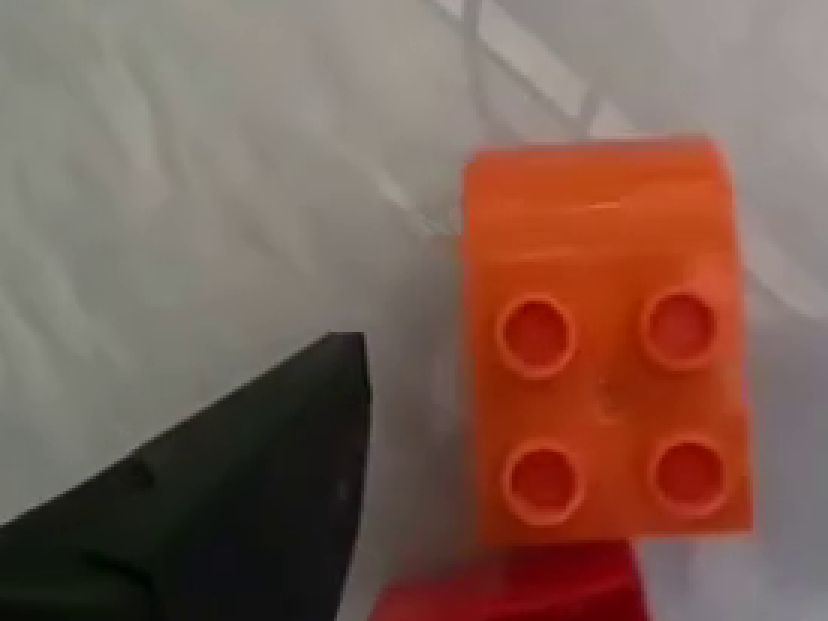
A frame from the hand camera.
The length of the small orange four-stud plastic brick is about 4.7 cm.
The physical width of the small orange four-stud plastic brick comes out to 3.1 cm.
By my estimate, the small orange four-stud plastic brick is 11.3 cm from the camera.
